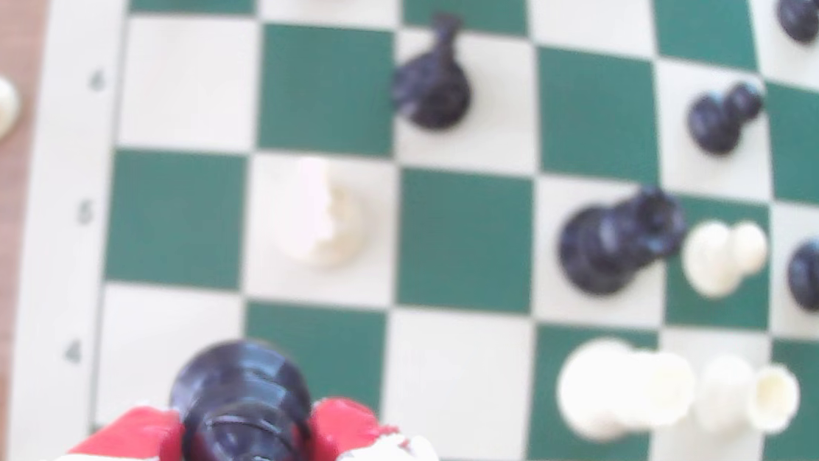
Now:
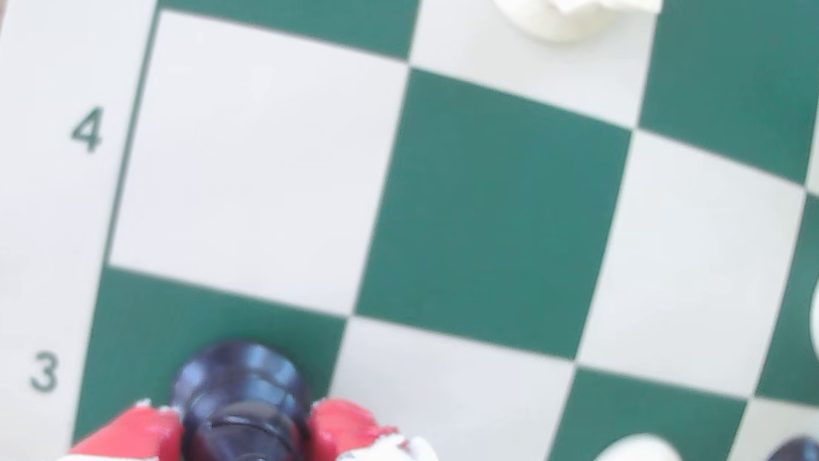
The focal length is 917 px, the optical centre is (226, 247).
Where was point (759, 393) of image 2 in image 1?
[530, 460]
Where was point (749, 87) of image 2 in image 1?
[474, 263]
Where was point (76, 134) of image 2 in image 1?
[67, 355]
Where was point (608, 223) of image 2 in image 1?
[381, 367]
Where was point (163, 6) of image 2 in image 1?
[107, 282]
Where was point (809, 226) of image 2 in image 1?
[543, 343]
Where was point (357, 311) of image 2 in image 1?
hidden
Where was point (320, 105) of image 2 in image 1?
[196, 325]
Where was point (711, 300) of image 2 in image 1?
[467, 404]
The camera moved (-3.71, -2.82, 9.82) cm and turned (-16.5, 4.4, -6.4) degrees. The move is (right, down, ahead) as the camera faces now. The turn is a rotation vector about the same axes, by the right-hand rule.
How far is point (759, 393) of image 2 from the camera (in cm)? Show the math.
In image 1: (530, 460)
Lens distortion: too large to triangulate
Depth by eye ≈ 13.1 cm
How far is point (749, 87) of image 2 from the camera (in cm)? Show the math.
In image 1: (474, 263)
Lens distortion: too large to triangulate
Depth by eye ≈ 12.3 cm
